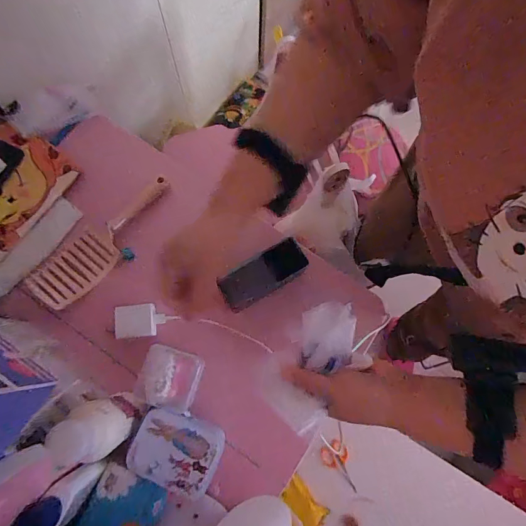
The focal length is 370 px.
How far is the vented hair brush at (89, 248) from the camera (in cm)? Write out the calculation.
Opposite edges: (39, 301), (170, 184)
Physical size parallel to the image plane ~ 26.6 cm
Size in the image = sqrt((170 - 39)**2 + (301 - 184)**2) = 176 px
Depth = focal length * physical size / size in the image = 370 * 26.6 / 176 = 55.9 cm
